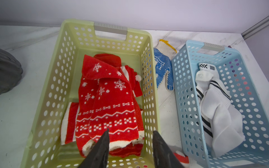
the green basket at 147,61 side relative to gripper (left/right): right
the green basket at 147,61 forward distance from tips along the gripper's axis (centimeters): 18.8
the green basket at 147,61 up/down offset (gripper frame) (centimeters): 2.2 up
